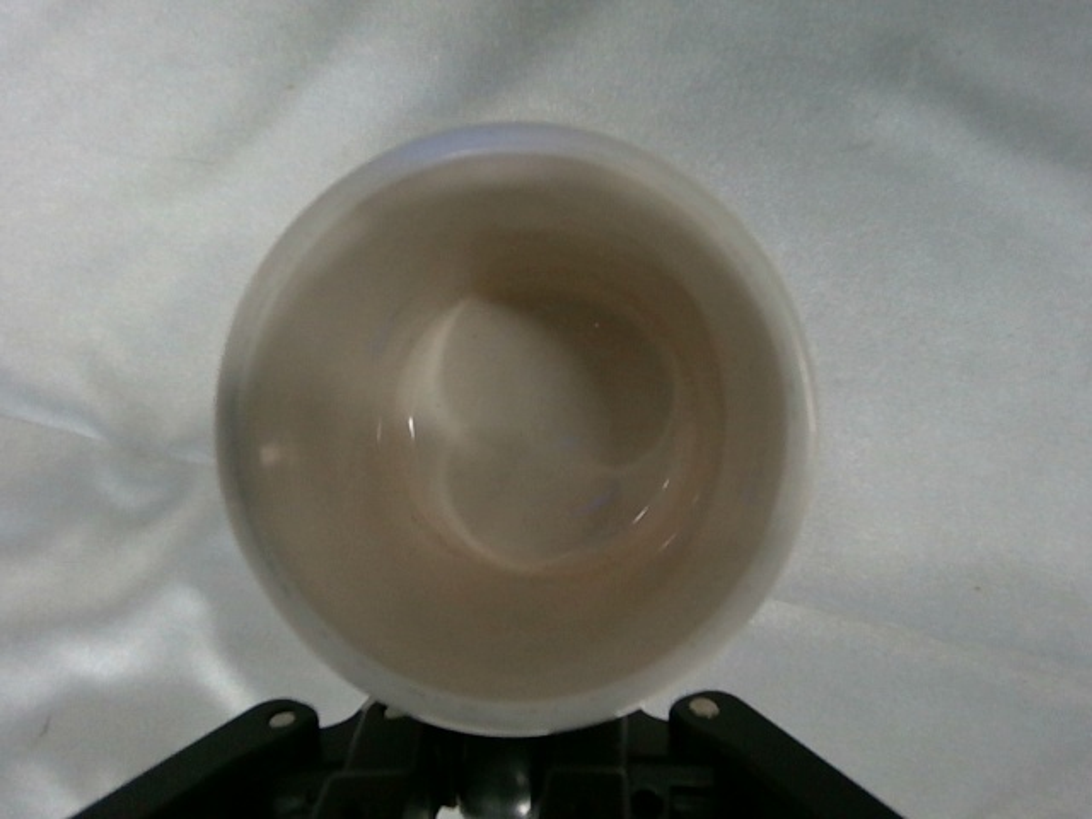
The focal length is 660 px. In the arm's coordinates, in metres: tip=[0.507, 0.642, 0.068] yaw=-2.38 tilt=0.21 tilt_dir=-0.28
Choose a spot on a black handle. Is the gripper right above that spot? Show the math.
Black handle: at (509, 782)
Going straight down, the gripper lands at: (506, 652)
Gap right in the picture ≈ 0.010 m
Gap up in the picture ≈ -0.004 m
Picture right, in the arm's axes = (cos(yaw), sin(yaw)) = (cos(-2.38), sin(-2.38)) = (-0.724, -0.690)
Picture up, in the arm's axes = (-sin(yaw), cos(yaw)) = (0.690, -0.724)
Move = gap right × picture right + gap up × picture up = 0.010 × (-0.724, -0.690) + (-0.004) × (0.690, -0.724) = (-0.010, -0.004) m
Target = tip + move = (0.507, 0.642) + (-0.010, -0.004) = (0.497, 0.638) m
Length of the move = √((-0.010)² + (-0.004)²) = 0.011 m
Lined up (within 0.02 m)? 0.011 < 0.02, so yes
